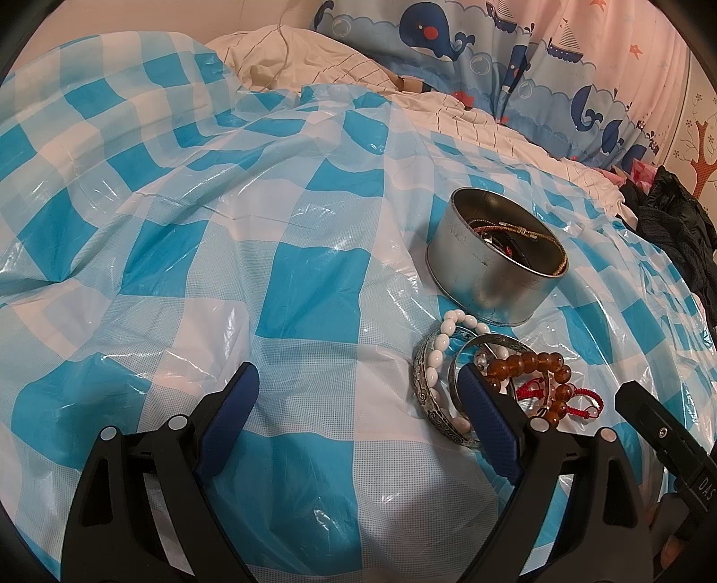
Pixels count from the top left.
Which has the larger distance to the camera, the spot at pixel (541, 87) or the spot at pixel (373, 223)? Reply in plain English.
The spot at pixel (541, 87) is further away.
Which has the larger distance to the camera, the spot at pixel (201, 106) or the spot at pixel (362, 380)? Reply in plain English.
The spot at pixel (201, 106) is further away.
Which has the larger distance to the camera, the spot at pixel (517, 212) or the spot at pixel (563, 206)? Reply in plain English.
The spot at pixel (563, 206) is further away.
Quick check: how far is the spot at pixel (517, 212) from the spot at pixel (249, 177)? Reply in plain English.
About 209 millimeters apart.
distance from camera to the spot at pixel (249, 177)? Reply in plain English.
I'd estimate 175 millimeters.
